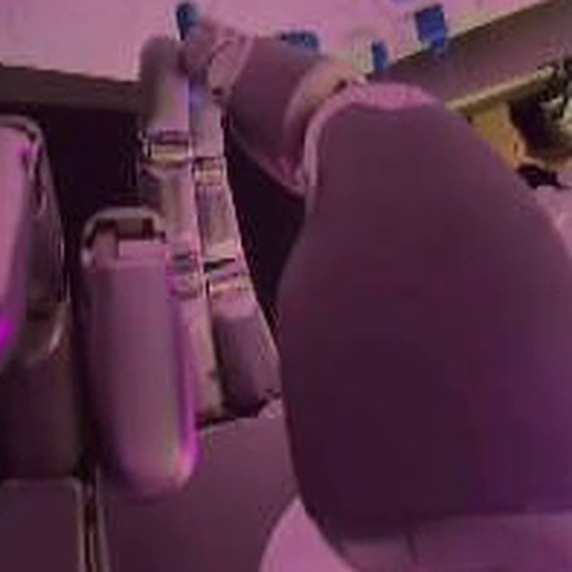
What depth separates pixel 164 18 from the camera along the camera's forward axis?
17.3 cm

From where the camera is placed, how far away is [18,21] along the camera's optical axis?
0.131 m

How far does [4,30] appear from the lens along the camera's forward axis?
132 mm

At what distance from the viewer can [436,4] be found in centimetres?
21.9

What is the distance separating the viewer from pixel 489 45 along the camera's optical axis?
1.200 ft

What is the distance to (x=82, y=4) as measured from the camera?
5.46 inches

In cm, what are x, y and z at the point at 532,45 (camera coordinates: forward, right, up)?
(40.2, 32.7, 23.9)

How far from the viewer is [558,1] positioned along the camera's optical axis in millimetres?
277

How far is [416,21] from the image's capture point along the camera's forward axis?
22.9cm

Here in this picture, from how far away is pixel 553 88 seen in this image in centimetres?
131.8
